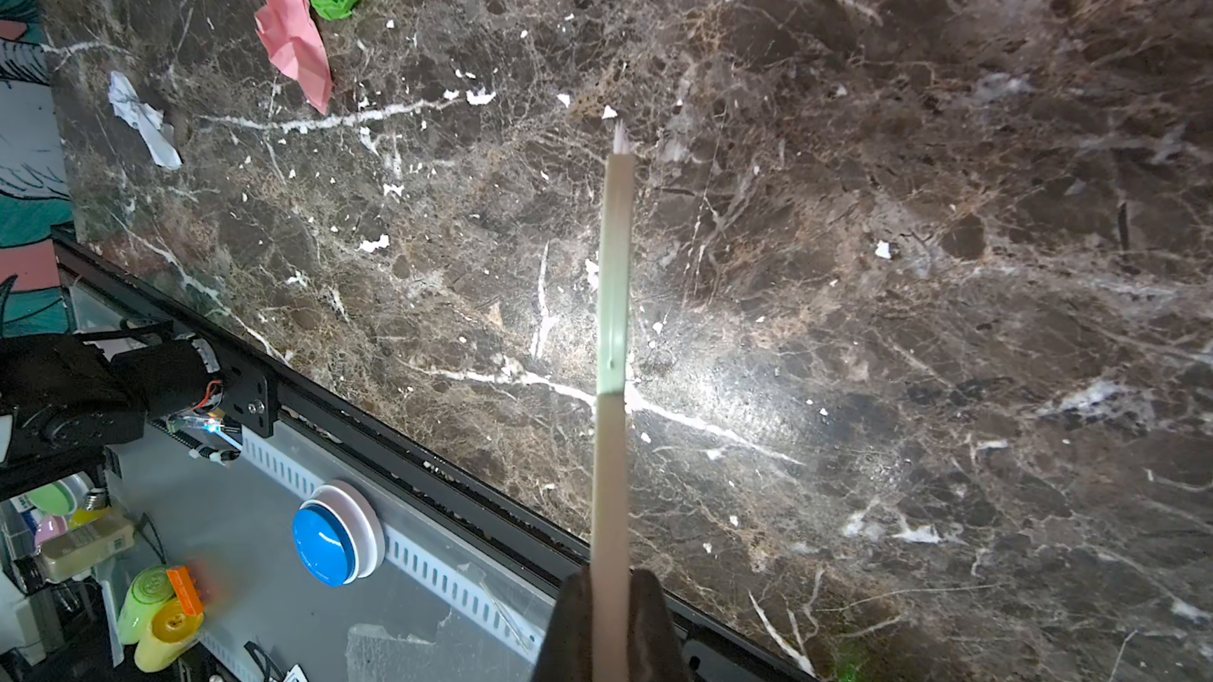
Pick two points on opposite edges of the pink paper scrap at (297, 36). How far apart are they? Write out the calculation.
Actual size ≈ 3.5 cm
Edge pixels: (266, 48), (316, 30)
Size in pixels = √((316 − 266)² + (48 − 30)²) = 53 px
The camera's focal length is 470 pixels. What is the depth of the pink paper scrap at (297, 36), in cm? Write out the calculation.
Distance from the camera = focal length × actual size ÷ size in pixels = 470 × 3.5 ÷ 53 = 31.0 cm
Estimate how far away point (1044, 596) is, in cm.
21.8
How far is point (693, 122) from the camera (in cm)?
23.6
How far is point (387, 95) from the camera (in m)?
0.313
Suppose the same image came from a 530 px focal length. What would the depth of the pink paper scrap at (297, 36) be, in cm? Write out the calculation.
Distance from the camera = focal length × actual size ÷ size in pixels = 530 × 3.5 ÷ 53 = 35.0 cm
